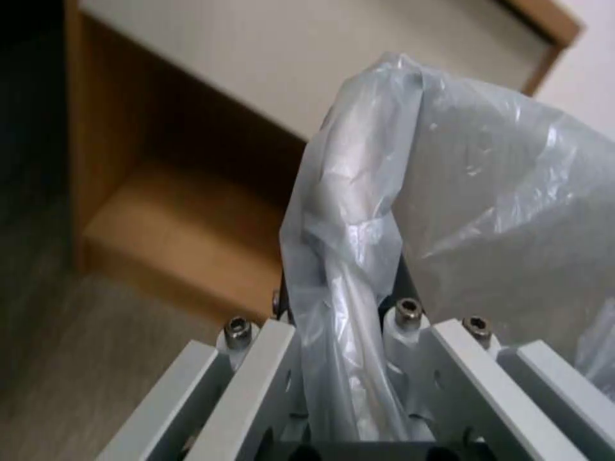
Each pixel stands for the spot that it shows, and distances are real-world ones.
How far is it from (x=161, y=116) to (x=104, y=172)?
0.146m

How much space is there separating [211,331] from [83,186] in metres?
0.211

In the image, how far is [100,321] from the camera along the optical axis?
1.304 feet

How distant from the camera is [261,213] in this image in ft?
1.745

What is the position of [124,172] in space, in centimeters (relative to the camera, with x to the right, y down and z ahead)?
(-25.8, -6.0, 43.7)

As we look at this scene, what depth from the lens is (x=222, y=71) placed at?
262 millimetres

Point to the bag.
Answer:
[346,257]

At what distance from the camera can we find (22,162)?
1.475ft

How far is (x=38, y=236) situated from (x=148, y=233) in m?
0.150

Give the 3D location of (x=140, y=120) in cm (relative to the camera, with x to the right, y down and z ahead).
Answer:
(-23.4, -11.5, 43.3)

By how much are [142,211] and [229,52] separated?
257mm

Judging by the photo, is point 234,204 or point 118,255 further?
point 234,204

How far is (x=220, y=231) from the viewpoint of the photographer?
0.470 meters

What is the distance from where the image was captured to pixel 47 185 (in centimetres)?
45.5

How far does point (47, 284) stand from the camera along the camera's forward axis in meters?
0.392

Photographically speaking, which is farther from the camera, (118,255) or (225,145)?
(225,145)

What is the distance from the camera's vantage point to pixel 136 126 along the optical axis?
42.6cm

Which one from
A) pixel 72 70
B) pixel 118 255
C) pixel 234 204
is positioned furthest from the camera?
pixel 234 204
